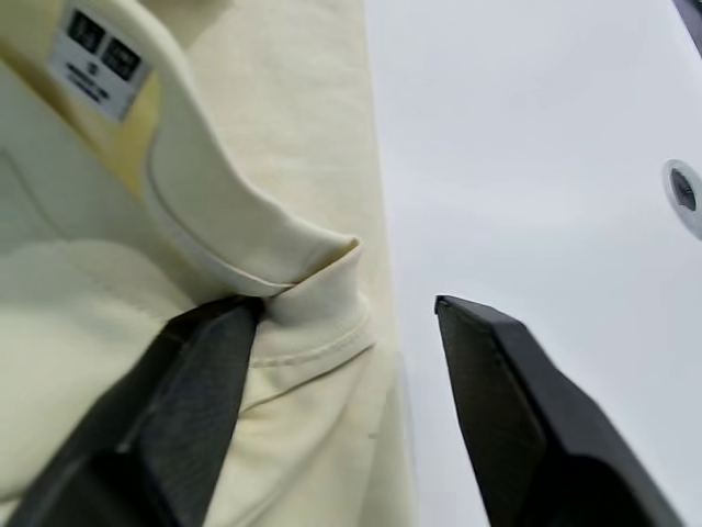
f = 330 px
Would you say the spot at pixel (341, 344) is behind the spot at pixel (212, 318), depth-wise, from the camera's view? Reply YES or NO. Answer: YES
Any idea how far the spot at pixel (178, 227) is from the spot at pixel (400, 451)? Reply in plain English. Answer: Looks like 0.084 metres.
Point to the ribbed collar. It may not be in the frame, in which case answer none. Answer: (273, 275)
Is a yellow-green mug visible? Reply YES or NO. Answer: NO
